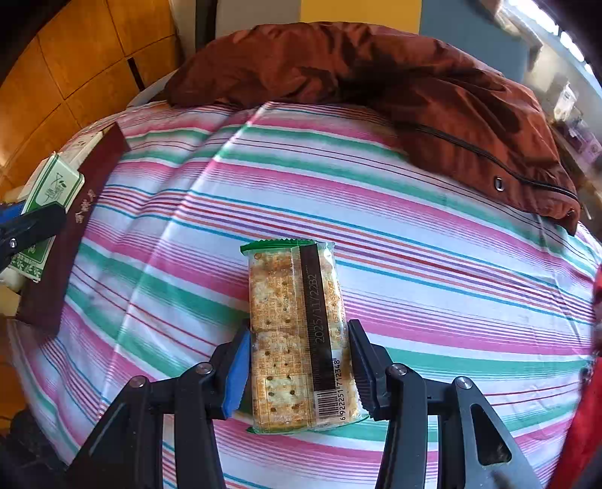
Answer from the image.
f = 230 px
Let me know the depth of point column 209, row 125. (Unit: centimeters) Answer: 24.0 centimeters or so.
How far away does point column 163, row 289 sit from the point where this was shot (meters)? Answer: I'd say 0.137 meters.
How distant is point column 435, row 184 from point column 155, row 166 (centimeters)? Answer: Around 29.0 centimeters.
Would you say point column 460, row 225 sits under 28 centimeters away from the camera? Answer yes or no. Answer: yes
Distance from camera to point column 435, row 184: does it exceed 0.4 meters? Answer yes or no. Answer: no
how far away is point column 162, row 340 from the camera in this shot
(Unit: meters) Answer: About 0.121 meters.
